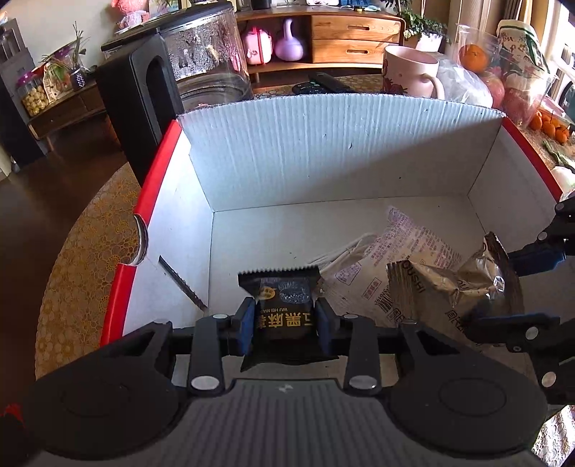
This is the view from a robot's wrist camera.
How far from the camera would you say the surface at (84, 195) is, in centimeters?

108.9 cm

Do you have the pink mug in sight? Answer yes or no.

yes

Locate a pink toy and estimate the distance from the camera (centimeters).

(257, 45), 115.3 cm

Estimate the distance from the camera to the purple vase. [centimeters]

117.9 cm

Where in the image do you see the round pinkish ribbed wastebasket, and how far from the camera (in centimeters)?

not in view

Between the wooden shelf near (323, 32) and the surface at (301, 21), how far is it, in centimeters?

14.2 cm

Depth reading at the surface at (494, 329), in centimeters?

10.7 cm

